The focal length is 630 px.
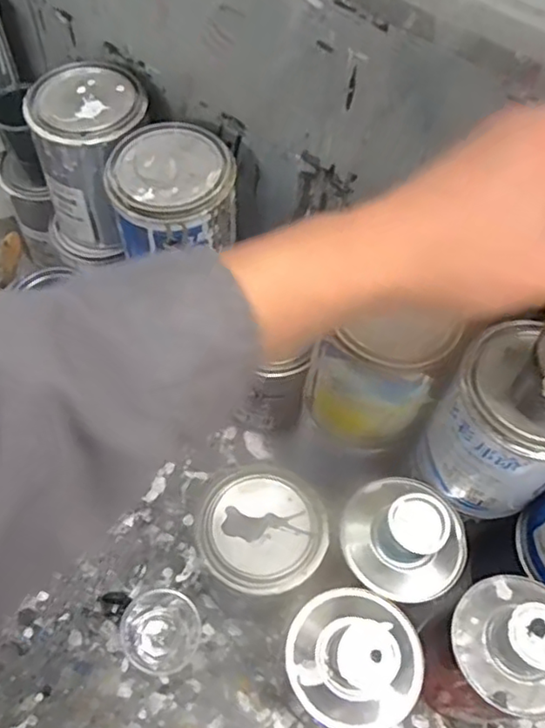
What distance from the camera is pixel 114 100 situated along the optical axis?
0.588 m

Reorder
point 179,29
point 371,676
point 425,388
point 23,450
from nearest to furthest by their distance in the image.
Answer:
1. point 23,450
2. point 371,676
3. point 425,388
4. point 179,29

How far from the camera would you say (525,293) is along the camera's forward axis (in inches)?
10.28

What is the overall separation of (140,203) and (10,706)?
1.534 feet

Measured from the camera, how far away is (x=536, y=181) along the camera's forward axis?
0.834ft

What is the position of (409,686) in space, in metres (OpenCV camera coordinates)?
(0.098, 0.234, 0.447)

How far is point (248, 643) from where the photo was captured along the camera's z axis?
0.587 m

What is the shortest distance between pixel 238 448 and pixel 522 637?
0.347 metres

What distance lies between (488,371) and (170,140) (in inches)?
12.91

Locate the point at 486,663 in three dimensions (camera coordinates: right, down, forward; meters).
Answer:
(0.157, 0.222, 0.461)

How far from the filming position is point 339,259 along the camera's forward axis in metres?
0.249

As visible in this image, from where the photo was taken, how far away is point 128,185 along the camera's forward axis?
52.6 cm

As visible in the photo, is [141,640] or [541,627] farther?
[141,640]

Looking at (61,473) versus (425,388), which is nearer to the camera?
(61,473)

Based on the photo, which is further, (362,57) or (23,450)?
(362,57)

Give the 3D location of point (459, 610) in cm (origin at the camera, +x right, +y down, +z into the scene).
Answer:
(14.4, 19.2, 48.5)

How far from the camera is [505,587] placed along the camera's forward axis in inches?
19.43

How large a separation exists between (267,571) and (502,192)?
348mm

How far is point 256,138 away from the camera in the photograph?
567 millimetres

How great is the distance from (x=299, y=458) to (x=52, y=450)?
1.447 feet

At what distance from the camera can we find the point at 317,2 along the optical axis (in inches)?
17.46

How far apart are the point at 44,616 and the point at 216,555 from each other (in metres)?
0.220

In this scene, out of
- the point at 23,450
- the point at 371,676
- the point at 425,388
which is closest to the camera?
the point at 23,450
